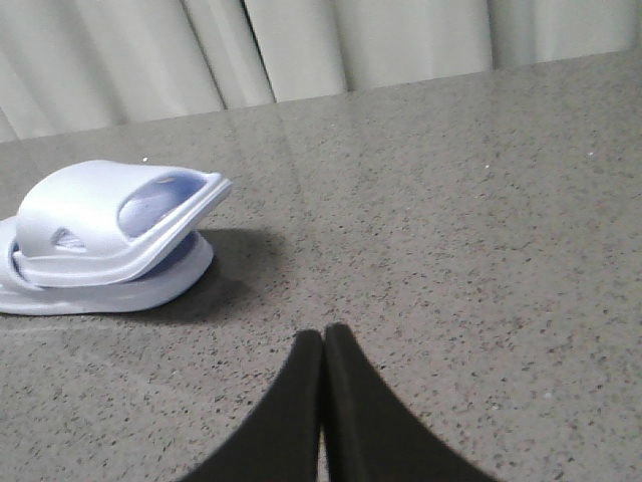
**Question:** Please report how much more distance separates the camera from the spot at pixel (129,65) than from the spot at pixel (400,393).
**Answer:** The spot at pixel (129,65) sits 42.2 cm further back.

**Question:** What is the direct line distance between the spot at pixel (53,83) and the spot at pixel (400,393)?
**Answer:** My estimate is 69.4 cm.

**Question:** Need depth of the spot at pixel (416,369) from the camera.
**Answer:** 25.1 cm.

